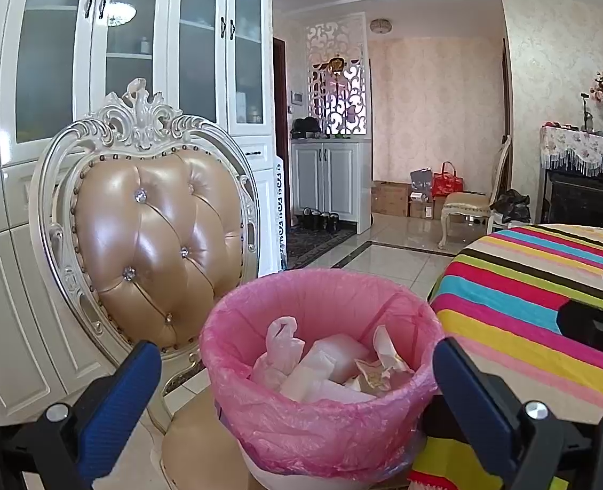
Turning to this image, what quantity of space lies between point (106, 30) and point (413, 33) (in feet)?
12.053

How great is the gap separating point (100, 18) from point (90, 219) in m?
1.054

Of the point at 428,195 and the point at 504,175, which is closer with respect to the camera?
the point at 504,175

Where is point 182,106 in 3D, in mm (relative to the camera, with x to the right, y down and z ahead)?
(-541, -632, 1331)

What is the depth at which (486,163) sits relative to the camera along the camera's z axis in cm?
344.3

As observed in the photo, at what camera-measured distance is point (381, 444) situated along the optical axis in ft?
0.700

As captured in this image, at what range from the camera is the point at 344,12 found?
9.400 ft

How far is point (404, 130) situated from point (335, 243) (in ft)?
6.705

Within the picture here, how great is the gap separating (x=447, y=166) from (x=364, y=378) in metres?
4.019

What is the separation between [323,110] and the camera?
3.448m

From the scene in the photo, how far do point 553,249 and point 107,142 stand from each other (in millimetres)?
913

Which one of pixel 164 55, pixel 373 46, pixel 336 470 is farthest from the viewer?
pixel 373 46

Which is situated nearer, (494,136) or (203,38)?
(203,38)

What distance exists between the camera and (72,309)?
0.368 metres

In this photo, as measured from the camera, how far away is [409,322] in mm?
338

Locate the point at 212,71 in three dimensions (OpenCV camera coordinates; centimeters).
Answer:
(-44.0, -86.8, 143.2)

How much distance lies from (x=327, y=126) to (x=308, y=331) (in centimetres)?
338.2

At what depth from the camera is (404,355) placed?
338mm

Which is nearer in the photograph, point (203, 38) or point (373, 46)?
point (203, 38)

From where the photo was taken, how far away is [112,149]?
483mm

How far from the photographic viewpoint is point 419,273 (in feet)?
7.793

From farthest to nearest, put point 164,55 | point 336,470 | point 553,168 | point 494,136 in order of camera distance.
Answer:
point 494,136, point 553,168, point 164,55, point 336,470

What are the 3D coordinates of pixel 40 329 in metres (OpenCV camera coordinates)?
(-0.960, 0.309, 0.893)
